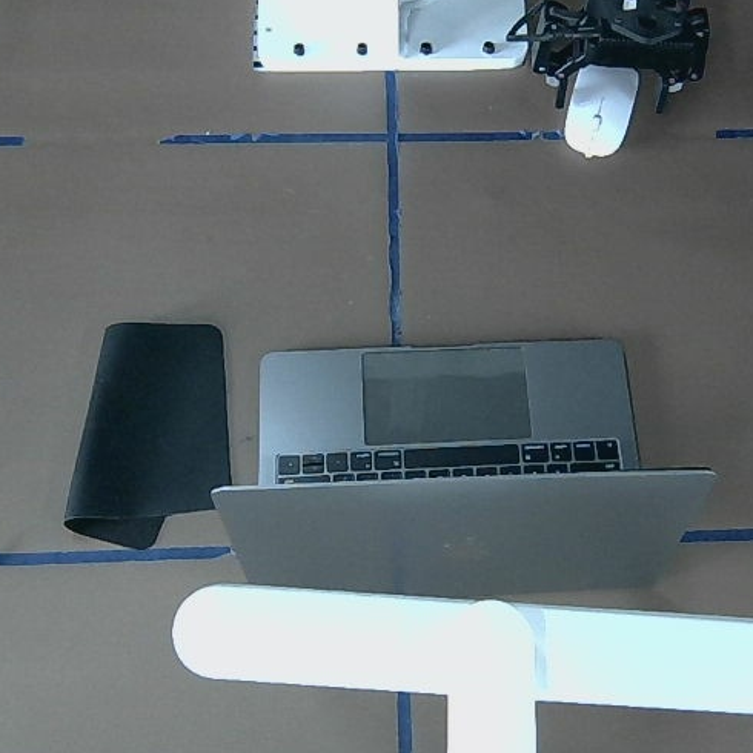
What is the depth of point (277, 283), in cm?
92.6
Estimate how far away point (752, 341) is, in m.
0.923
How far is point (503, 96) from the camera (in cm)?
102.1
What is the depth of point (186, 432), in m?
0.865
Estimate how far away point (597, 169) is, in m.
1.001
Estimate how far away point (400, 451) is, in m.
0.853
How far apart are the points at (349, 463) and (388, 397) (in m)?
0.066
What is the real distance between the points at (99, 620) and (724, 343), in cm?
56.1
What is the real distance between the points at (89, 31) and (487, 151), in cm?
40.5
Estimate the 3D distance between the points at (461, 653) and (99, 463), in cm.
47.9
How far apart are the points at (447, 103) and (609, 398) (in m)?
0.342
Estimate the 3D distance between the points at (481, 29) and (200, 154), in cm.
29.9
